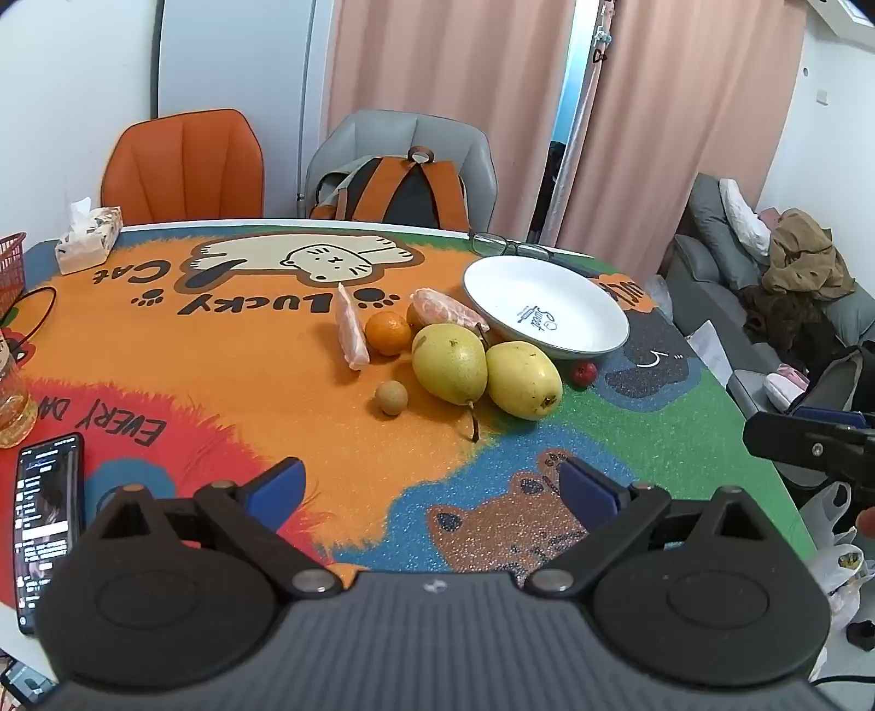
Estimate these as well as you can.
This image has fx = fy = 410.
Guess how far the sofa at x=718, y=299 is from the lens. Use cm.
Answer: ~161.9 cm
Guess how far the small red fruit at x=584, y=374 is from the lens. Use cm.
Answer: ~39.1 cm
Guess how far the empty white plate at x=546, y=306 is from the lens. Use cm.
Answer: ~50.9 cm
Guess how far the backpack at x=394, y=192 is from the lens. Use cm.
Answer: ~84.6 cm
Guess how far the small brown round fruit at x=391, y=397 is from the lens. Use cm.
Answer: ~32.4 cm
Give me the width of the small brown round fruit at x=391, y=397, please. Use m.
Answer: ~0.027 m
